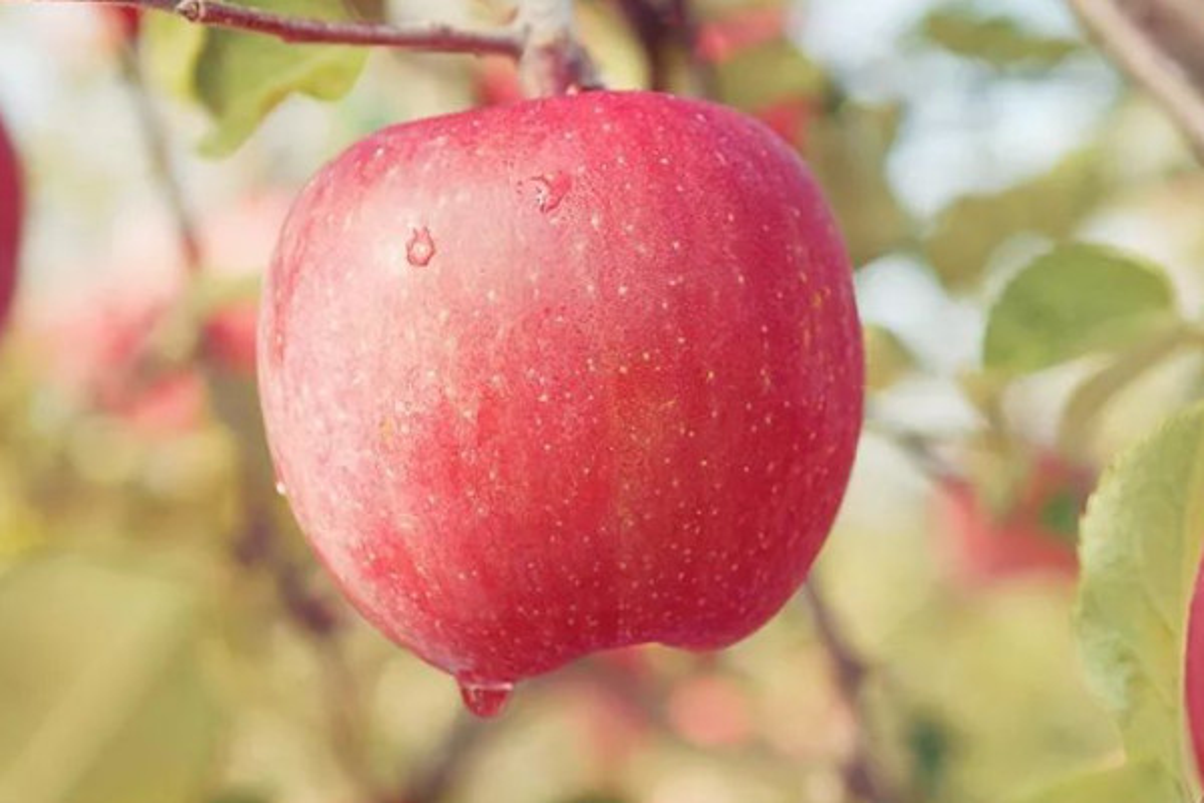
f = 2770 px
The span of the apple seen at 560,382 from edge to edge is 8.6cm.
The distance between the lens and the apple seen at 560,382 is 42.3cm.
